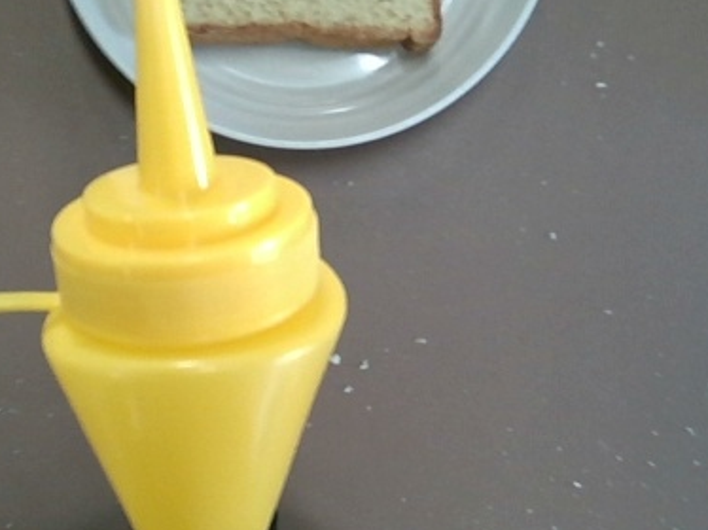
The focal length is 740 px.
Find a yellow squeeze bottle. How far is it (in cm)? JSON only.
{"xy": [192, 332], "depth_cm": 9.6}
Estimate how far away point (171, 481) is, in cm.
10.4
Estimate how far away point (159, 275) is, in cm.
9.4
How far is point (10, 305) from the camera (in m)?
0.315
